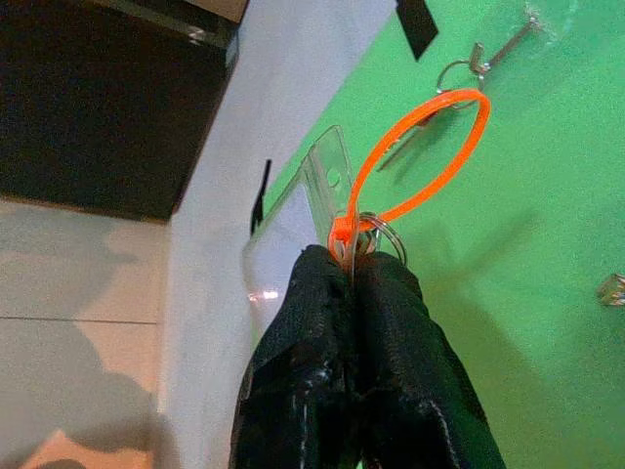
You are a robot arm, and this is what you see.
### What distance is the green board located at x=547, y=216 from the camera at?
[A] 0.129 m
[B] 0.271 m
[A]

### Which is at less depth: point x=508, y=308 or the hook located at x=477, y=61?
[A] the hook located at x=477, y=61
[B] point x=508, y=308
[B]

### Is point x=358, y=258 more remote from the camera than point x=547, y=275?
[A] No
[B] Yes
[A]

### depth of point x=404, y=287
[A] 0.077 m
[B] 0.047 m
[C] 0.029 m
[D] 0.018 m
[A]

